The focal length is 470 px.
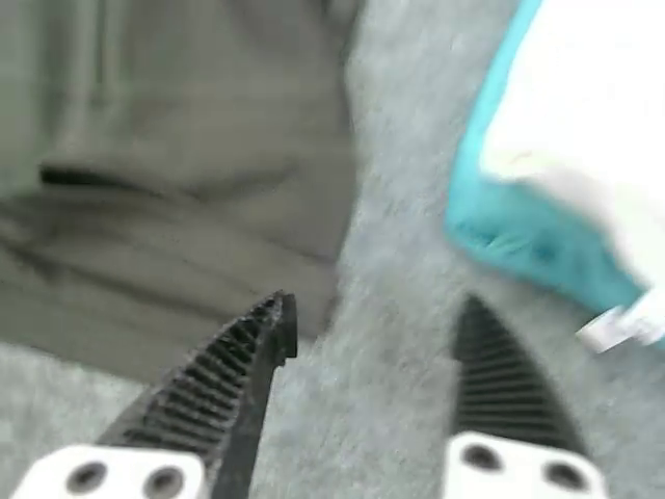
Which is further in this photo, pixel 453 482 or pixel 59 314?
pixel 59 314

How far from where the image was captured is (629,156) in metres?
0.16

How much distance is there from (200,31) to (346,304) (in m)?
0.12

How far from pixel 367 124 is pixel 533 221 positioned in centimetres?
7.6

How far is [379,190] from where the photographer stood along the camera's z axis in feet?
0.65

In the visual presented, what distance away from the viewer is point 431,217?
7.89 inches

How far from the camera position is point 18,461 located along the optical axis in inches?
6.63

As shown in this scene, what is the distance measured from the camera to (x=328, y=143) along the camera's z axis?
195 millimetres

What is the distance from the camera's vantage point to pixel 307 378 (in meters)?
0.19

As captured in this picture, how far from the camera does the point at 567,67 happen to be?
6.56 inches

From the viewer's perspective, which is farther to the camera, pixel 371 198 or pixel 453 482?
pixel 371 198

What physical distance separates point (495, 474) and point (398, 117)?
155mm

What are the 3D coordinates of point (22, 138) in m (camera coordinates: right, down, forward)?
(-0.113, -0.039, 0.175)

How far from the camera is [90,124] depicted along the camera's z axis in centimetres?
18.0

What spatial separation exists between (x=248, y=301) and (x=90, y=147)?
0.274ft

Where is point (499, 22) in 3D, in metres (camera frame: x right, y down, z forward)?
(0.076, -0.099, 0.211)

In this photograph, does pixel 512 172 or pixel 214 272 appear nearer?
pixel 512 172

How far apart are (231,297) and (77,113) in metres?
0.09

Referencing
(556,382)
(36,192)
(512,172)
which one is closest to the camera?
(512,172)

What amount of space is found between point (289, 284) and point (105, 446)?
0.11 metres

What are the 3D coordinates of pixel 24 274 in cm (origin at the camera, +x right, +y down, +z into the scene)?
(-11.0, 1.1, 17.3)

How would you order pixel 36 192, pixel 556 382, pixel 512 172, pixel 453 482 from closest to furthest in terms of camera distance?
1. pixel 453 482
2. pixel 512 172
3. pixel 36 192
4. pixel 556 382

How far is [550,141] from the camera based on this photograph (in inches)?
6.14
